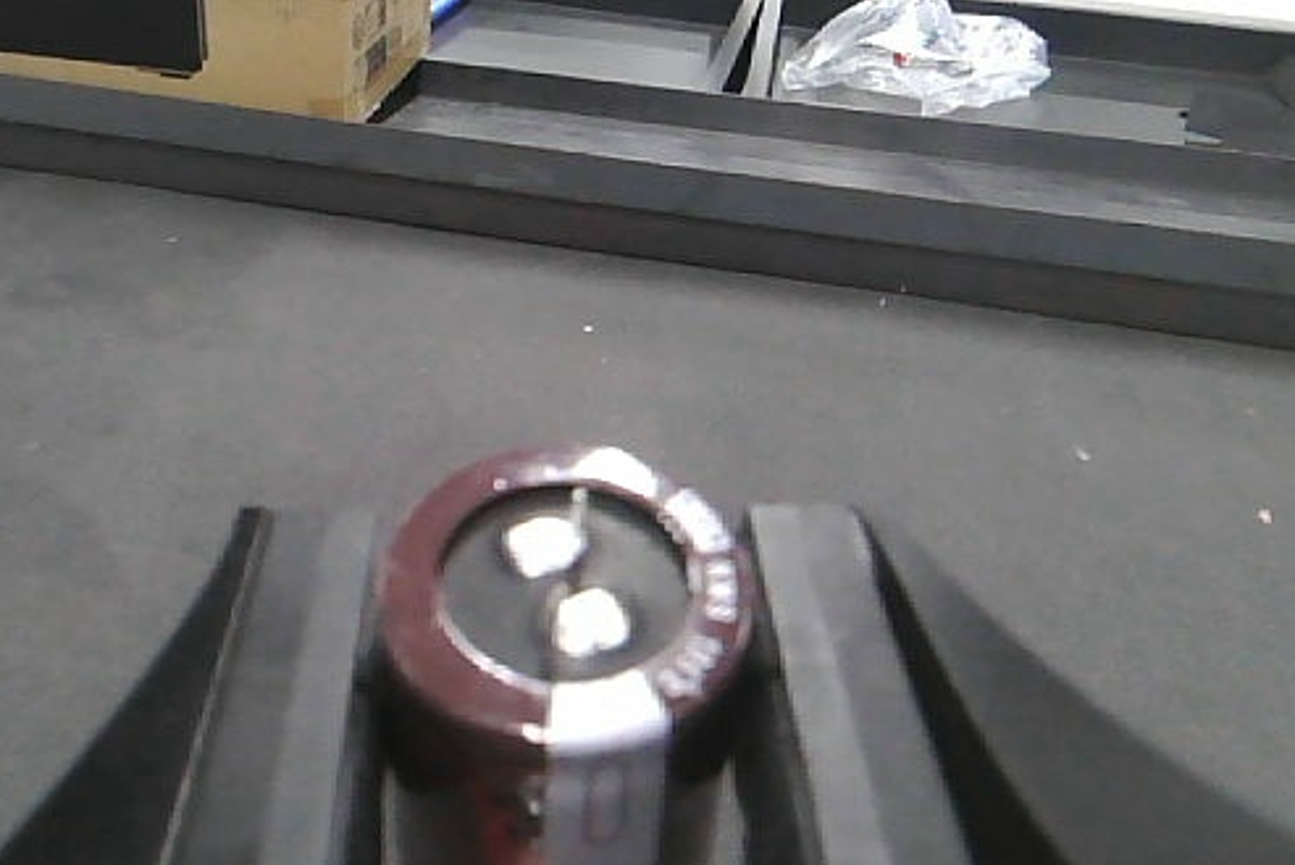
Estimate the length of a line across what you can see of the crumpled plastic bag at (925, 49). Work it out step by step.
Real size ≈ 27.8 cm
Edges: (816, 33), (1048, 67)
Apparent size = √((1048 − 816)² + (67 − 33)²) = 234 px
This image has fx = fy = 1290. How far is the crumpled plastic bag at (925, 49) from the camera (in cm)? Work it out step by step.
Distance = focal length × real size ÷ apparent size = 1290 × 27.8 ÷ 234 = 153.3 cm
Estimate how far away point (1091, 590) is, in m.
0.637
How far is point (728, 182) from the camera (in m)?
0.889
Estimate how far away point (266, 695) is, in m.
0.088
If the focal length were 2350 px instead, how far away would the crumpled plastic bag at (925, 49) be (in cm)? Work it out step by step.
Distance = focal length × real size ÷ apparent size = 2350 × 27.8 ÷ 234 = 279.2 cm
